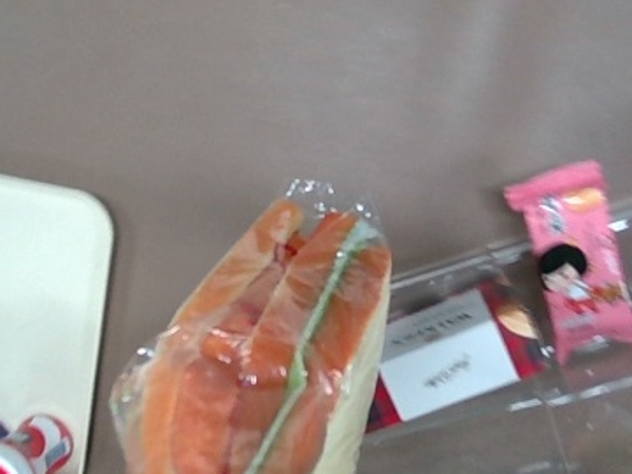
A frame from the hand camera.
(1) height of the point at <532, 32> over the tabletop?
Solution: 0.0 cm
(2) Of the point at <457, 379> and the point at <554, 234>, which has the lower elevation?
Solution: the point at <554, 234>
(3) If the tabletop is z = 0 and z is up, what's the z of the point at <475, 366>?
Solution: 11.2 cm
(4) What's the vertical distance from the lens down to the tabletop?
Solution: 50.9 cm
